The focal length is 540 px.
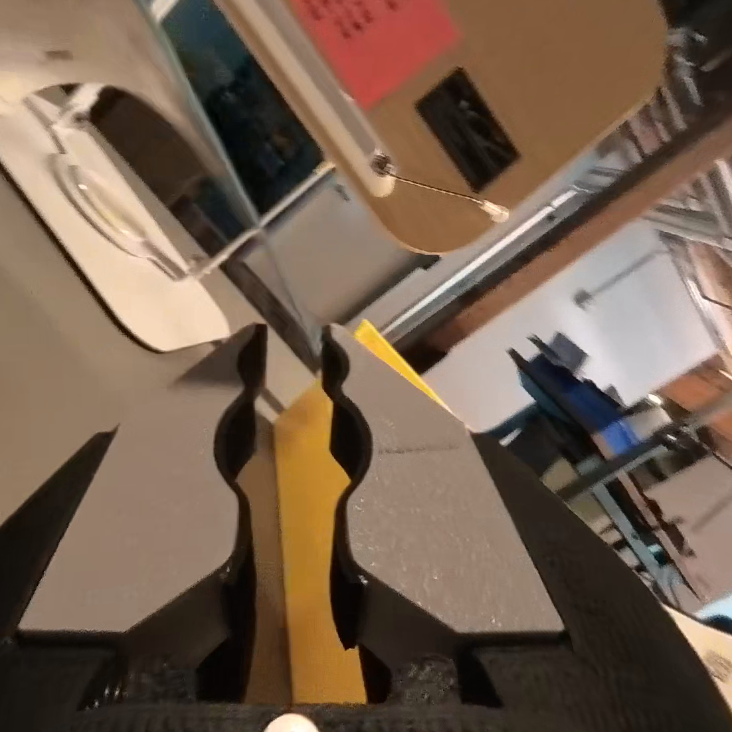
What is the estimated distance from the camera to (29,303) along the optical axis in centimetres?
21.7

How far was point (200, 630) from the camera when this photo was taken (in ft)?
0.218

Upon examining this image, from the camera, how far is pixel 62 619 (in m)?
0.060

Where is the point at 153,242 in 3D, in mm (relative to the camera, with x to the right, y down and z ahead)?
(-165, -92, 388)

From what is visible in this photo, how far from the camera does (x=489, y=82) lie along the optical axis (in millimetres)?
359

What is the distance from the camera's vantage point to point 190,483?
8.1 centimetres

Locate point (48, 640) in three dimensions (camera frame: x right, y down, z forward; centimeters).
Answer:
(-3.8, 3.3, 5.8)

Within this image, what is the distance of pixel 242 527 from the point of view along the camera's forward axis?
7.5 centimetres

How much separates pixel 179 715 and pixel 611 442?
2284 mm

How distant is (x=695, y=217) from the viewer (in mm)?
3650

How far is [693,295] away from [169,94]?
6.016m

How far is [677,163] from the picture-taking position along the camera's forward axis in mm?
2845

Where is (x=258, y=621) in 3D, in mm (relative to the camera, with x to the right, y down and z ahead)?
(-49, 112, 226)

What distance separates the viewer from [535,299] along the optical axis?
5.185 meters
